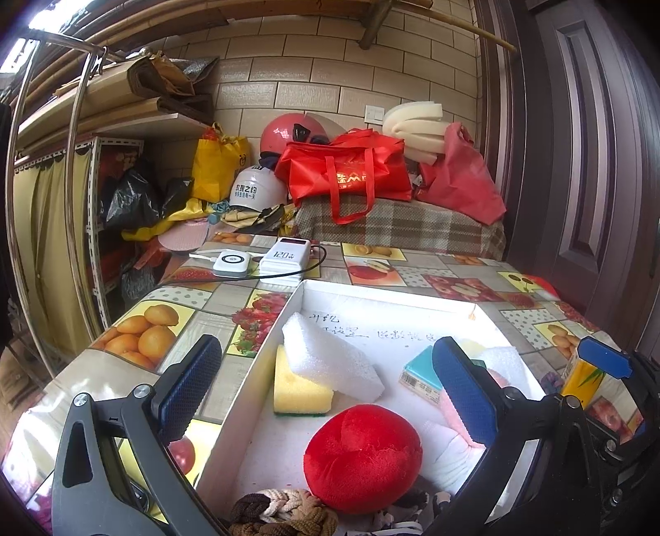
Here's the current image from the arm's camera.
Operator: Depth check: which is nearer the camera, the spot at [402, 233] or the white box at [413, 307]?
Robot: the white box at [413, 307]
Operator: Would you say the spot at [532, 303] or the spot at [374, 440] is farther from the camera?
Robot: the spot at [532, 303]
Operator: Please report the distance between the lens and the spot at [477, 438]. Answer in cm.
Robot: around 5.9 cm
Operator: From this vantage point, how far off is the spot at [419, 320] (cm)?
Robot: around 31.1 cm
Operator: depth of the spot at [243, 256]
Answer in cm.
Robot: around 44.9 cm
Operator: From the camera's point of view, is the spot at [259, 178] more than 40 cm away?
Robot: yes
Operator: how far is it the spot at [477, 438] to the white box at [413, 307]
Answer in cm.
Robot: around 26.0 cm
